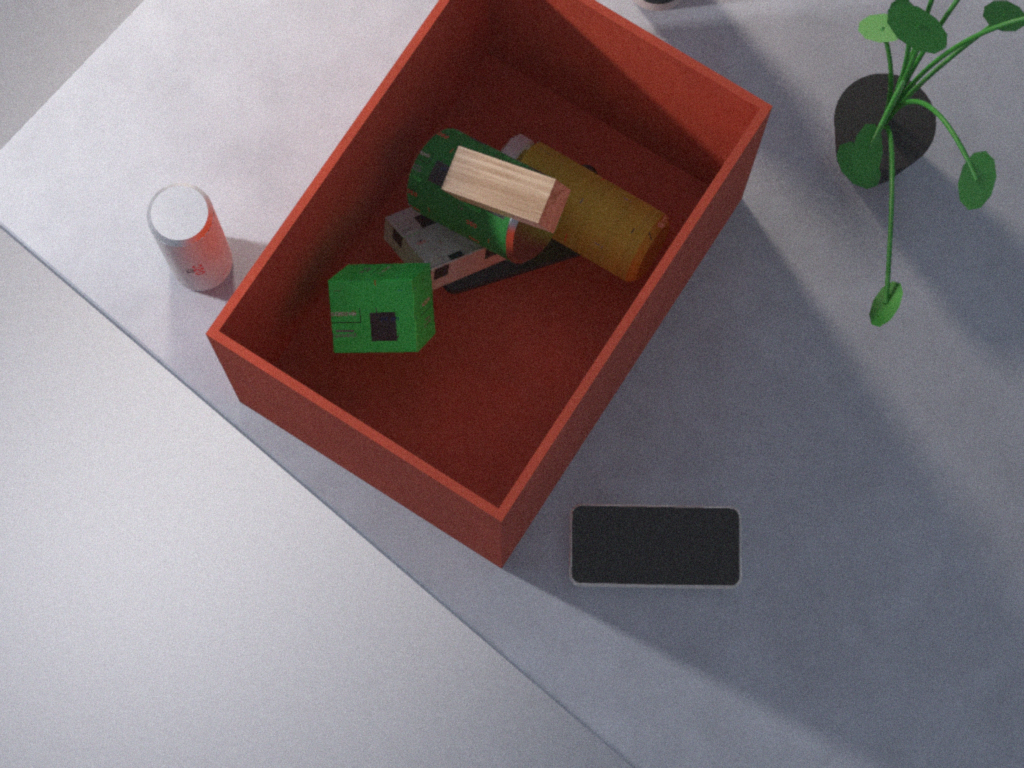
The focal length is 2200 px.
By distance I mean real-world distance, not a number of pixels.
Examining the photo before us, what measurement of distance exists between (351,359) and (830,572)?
1.426ft

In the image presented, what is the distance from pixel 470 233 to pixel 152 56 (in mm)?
364

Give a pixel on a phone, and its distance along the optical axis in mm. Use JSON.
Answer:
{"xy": [655, 546], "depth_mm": 1803}

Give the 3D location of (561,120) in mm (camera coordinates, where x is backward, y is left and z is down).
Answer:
(-1896, -43, -227)

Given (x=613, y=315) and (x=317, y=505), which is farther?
(x=317, y=505)

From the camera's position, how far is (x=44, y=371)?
2.75 m

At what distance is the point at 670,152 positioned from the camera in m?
1.86

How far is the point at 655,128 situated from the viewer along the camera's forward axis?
1.83 metres

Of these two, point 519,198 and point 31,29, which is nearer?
point 519,198

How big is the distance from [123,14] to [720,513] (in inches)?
54.49

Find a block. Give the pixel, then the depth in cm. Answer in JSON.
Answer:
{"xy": [506, 189], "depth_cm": 168.0}

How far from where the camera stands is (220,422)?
273.6cm

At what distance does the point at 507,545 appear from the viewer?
68.42 inches

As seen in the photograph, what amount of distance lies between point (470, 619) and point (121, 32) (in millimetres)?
597

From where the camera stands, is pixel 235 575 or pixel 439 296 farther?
pixel 235 575

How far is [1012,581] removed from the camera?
180.6 centimetres

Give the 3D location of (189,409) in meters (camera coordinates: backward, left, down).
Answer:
(-2.740, 0.401, 0.032)

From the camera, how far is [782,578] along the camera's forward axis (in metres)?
1.81

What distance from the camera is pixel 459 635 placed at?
2675 mm
